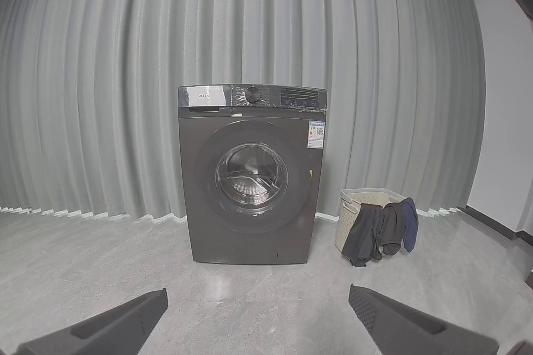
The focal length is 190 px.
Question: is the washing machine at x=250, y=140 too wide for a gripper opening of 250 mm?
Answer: Yes.

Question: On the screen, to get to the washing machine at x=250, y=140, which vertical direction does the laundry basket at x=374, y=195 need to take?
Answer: Up.

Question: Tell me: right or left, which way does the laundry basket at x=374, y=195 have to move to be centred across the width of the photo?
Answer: Left.

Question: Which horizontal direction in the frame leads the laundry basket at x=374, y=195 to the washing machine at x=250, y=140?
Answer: Left.

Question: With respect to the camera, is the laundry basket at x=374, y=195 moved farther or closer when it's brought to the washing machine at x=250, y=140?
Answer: Closer.

